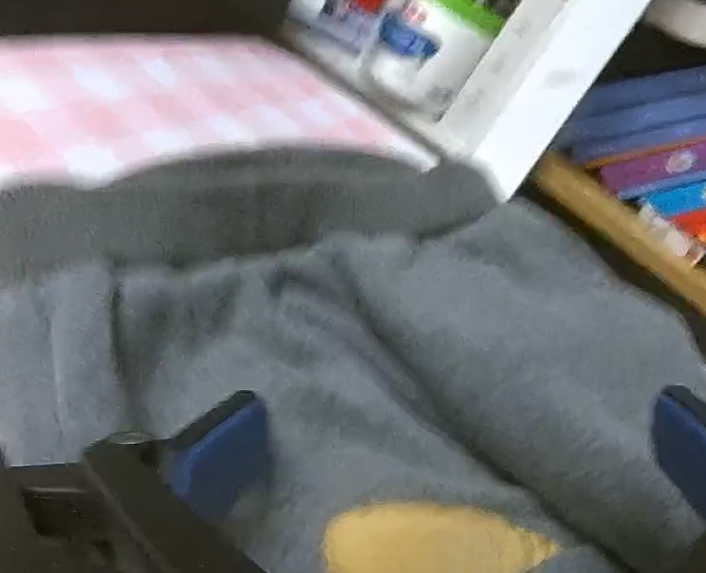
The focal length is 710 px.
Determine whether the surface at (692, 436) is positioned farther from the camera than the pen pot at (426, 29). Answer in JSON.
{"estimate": false}
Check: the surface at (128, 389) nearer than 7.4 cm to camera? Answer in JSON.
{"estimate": false}
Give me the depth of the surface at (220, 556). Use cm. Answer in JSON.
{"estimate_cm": 7}
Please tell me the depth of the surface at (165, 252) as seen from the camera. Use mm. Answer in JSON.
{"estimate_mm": 178}
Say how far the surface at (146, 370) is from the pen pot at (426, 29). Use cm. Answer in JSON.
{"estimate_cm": 44}
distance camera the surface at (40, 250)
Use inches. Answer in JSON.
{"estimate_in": 6}
